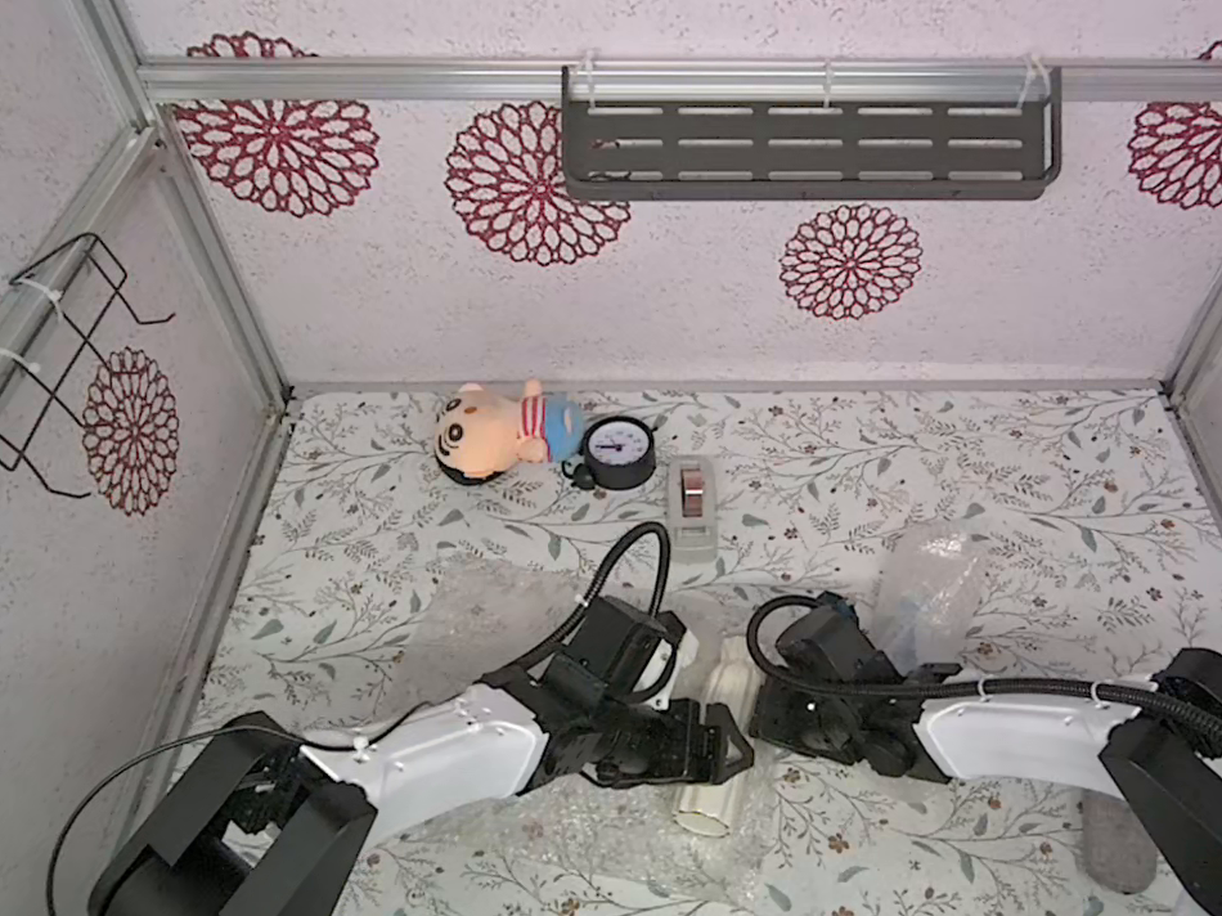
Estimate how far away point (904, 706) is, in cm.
68.9
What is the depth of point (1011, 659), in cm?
98.8
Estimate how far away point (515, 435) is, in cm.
110.4
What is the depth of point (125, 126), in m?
0.950
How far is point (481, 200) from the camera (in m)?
1.075
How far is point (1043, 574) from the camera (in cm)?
106.2
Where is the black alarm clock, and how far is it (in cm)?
(616, 452), 114.0 cm
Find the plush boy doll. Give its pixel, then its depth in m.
(479, 436), 1.083 m
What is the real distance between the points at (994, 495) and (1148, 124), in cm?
43.0
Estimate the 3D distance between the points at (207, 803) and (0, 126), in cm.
63.5
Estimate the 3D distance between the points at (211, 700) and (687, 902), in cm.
51.9
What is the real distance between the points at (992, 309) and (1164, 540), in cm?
34.4
